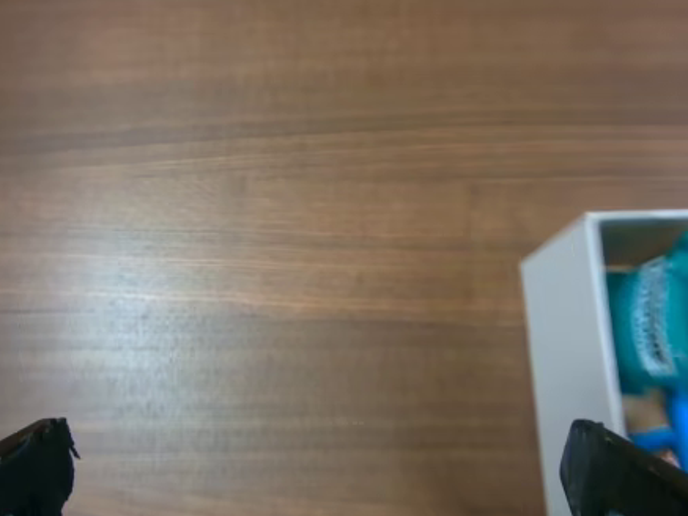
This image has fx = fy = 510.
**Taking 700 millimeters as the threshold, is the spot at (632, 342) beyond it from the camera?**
no

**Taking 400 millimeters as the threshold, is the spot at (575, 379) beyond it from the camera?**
no

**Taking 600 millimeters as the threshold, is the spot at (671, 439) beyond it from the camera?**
no

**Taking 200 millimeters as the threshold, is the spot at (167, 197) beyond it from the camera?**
yes

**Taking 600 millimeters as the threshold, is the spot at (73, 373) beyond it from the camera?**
no

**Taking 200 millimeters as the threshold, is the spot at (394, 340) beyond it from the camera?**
yes

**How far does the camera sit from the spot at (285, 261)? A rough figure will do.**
approx. 358 millimeters

